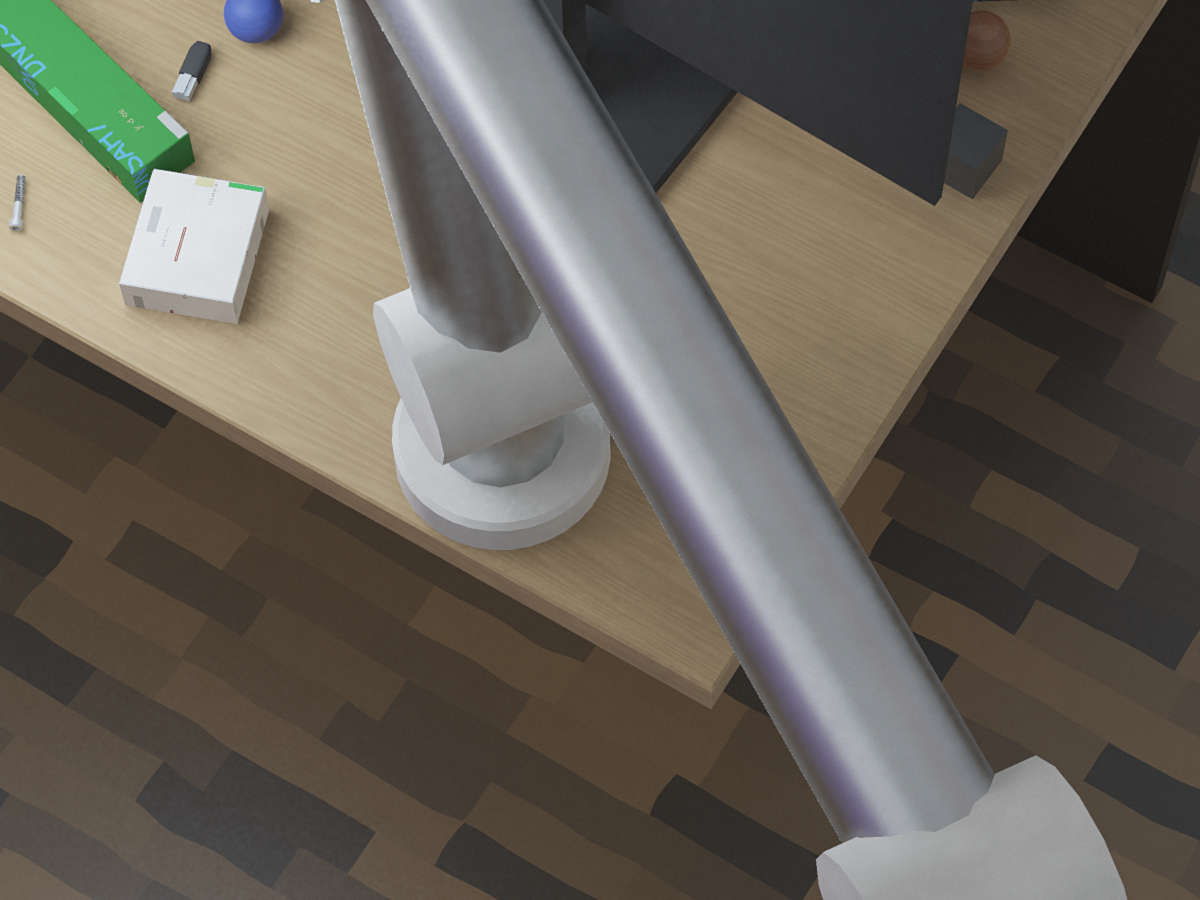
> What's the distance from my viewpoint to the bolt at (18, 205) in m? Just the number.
2.17
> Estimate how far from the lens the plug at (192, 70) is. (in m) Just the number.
2.21
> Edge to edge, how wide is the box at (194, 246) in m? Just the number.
0.08
